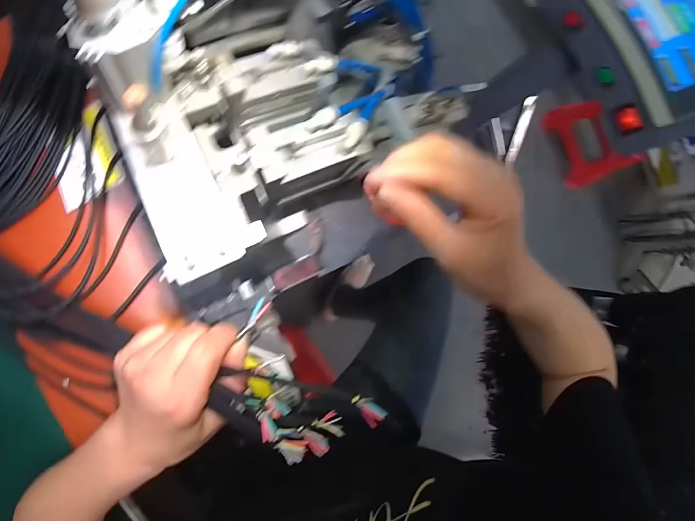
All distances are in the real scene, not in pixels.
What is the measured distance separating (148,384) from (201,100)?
0.199 m

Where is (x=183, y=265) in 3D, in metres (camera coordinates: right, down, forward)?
(-0.091, 0.002, 0.192)

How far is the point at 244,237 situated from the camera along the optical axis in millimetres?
206

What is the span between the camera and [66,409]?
8.52 inches

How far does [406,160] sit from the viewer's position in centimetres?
18.9

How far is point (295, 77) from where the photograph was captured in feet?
0.856

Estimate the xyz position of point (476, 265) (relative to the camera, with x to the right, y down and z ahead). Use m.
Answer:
(0.074, 0.002, 0.200)

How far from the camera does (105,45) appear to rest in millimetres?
119

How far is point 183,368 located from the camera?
0.585ft

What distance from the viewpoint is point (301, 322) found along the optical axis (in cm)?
106.2

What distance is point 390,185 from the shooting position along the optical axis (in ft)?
0.625

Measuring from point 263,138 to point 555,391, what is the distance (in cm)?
33.8

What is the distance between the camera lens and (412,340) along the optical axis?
608mm

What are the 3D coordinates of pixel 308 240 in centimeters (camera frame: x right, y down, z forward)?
(-4.6, -2.3, 43.0)
